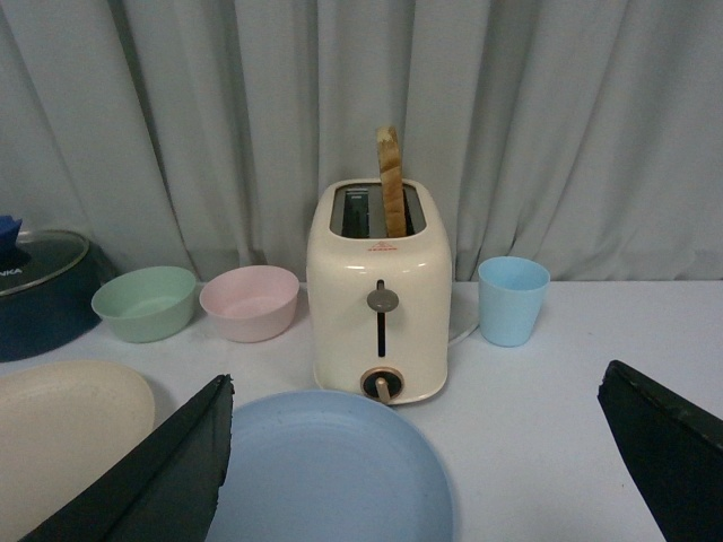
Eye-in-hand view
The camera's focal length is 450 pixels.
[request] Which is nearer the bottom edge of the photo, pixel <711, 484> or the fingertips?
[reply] pixel <711, 484>
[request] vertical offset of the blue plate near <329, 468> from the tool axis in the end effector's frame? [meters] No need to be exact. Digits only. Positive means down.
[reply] 0.25
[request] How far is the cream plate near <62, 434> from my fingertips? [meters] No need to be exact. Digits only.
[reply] 0.43
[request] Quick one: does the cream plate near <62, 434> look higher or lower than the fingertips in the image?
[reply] lower
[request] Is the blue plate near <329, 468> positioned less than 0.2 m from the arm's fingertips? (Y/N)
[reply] N
